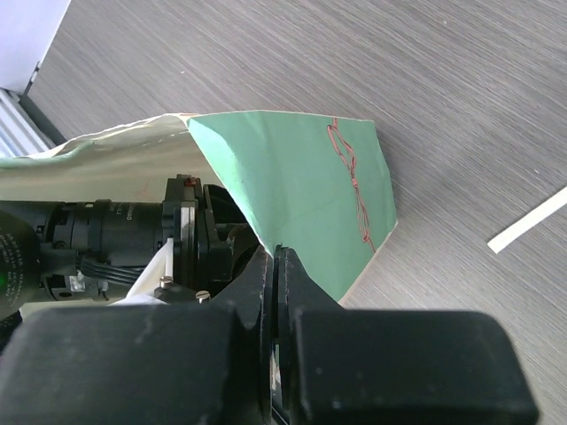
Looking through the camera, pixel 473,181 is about thirty-five centimetres away.
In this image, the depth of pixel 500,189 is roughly thirty-four centimetres.
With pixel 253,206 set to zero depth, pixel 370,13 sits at twenty-five centimetres.
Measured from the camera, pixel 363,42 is thirty-eight centimetres away.
